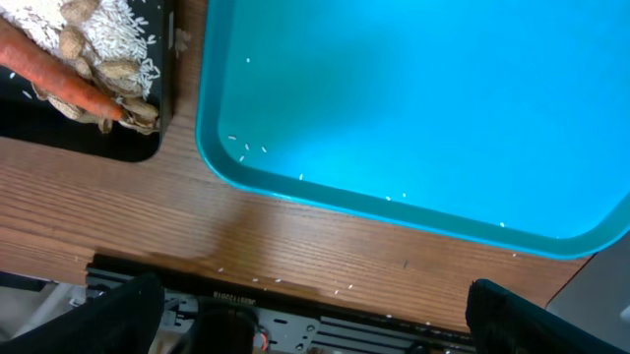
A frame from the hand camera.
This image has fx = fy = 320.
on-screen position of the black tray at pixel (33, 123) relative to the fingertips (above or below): above
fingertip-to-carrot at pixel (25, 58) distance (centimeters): 24
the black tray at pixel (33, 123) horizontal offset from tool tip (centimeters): left: 22
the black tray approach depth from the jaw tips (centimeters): 17
